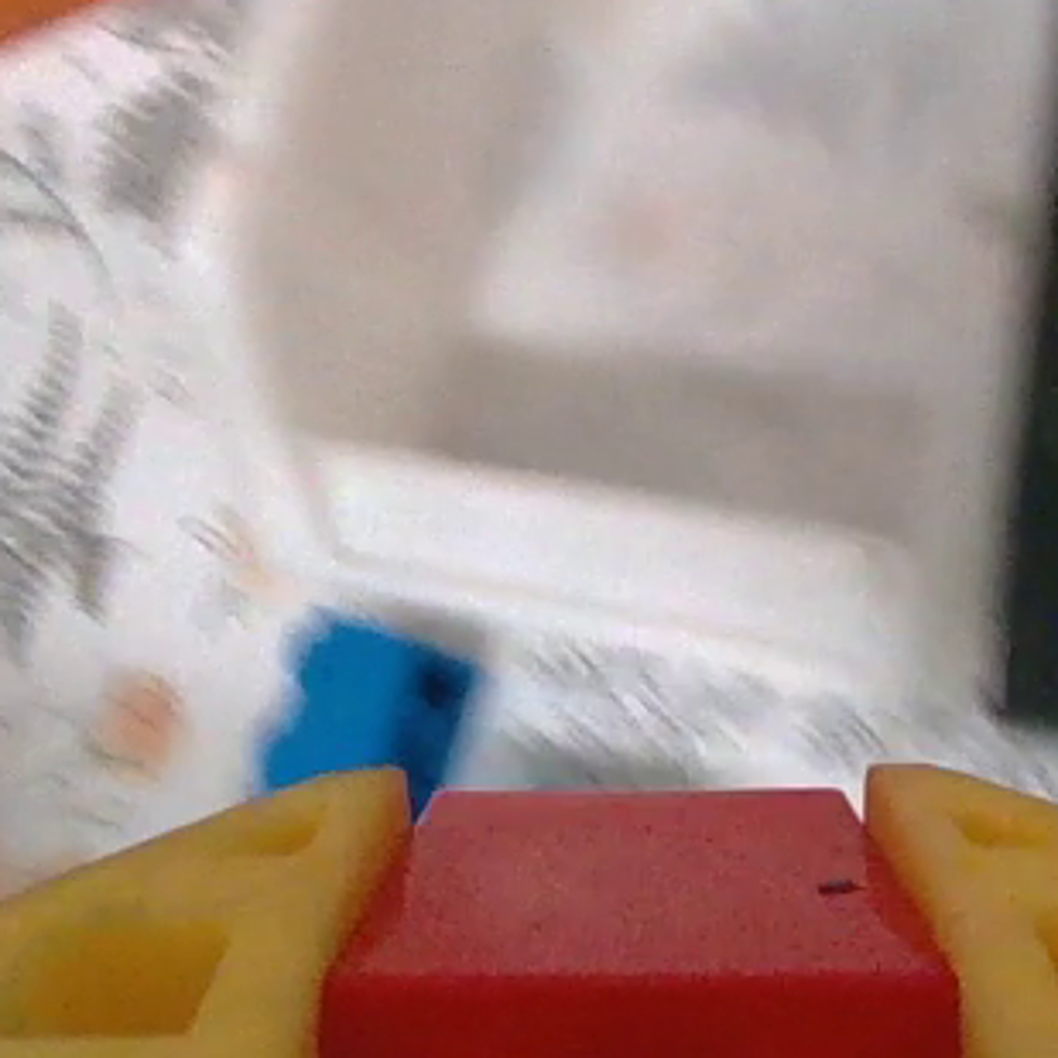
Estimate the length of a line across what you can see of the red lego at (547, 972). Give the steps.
Physical size ~ 3.1 cm
Opposite edges: (333, 972), (946, 972)
Apparent size = 946 - 333 = 613 px
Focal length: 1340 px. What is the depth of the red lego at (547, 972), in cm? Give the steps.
Distance = focal length * physical size / apparent size = 1340 * 3.1 / 613 = 6.8 cm
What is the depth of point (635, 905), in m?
0.077
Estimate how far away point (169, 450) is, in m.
0.279
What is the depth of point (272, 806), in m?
0.084
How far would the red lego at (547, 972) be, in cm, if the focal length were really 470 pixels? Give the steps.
Distance = focal length * physical size / apparent size = 470 * 3.1 / 613 = 2.4 cm
